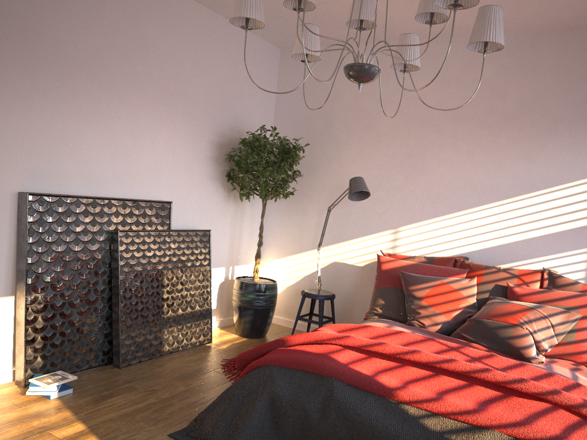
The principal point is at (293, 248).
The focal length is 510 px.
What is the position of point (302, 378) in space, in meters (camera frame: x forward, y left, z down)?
(2.72, -0.05, 0.70)

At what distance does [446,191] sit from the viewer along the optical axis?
452 cm

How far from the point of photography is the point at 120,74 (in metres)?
3.71

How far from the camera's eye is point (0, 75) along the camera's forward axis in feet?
9.82

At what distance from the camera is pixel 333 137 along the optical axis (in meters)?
5.07

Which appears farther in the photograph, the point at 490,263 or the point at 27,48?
the point at 490,263

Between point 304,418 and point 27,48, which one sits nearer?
point 304,418

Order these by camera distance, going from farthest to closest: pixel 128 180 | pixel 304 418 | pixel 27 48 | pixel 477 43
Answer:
pixel 128 180
pixel 27 48
pixel 304 418
pixel 477 43

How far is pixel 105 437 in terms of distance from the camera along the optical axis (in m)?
2.72

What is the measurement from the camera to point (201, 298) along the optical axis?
4.47 meters

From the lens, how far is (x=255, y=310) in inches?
187

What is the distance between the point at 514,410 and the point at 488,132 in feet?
8.93

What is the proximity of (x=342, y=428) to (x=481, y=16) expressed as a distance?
202 centimetres

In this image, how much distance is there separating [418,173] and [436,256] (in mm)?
808

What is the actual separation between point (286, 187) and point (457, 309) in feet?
6.21

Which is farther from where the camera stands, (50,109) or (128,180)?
(128,180)

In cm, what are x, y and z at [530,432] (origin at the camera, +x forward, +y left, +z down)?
(217, -102, 79)

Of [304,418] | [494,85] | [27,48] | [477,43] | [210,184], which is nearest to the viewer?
[477,43]

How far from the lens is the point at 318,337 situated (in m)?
2.92

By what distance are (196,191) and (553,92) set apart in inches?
121

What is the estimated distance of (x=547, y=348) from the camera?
328cm

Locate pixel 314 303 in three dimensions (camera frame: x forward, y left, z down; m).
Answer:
(5.07, -0.21, 0.56)

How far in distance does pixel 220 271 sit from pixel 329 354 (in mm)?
2427
